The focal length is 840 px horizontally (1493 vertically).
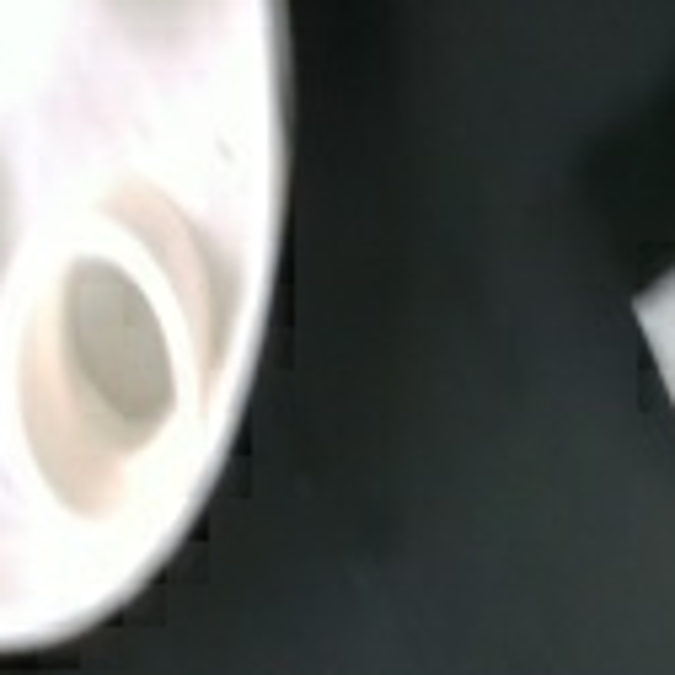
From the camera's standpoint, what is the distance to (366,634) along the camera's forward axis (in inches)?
7.18

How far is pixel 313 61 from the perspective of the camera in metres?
0.17

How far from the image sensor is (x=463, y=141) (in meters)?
0.17

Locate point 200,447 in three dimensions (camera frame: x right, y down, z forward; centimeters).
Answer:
(-2.3, 1.1, 14.5)

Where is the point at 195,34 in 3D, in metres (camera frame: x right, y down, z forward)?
(-0.026, -0.032, 0.162)

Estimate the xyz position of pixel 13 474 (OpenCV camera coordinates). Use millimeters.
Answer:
(-65, 16, 174)

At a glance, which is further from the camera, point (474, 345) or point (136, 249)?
point (474, 345)

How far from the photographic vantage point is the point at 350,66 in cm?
16.6

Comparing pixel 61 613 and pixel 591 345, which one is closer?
pixel 61 613

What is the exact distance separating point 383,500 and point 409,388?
15mm

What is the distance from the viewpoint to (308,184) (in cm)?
16.9

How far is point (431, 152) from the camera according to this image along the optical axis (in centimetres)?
16.7

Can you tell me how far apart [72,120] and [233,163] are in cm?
3.1

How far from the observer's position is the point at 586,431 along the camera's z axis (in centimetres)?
17.4

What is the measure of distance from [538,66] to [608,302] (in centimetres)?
3.1

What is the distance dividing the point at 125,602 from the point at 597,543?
10.1 cm

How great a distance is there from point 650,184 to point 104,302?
11.0 cm

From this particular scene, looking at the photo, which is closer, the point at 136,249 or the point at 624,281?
the point at 136,249

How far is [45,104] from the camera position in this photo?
0.546 ft

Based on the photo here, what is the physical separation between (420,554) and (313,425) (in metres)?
0.03

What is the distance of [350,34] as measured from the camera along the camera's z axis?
0.540ft
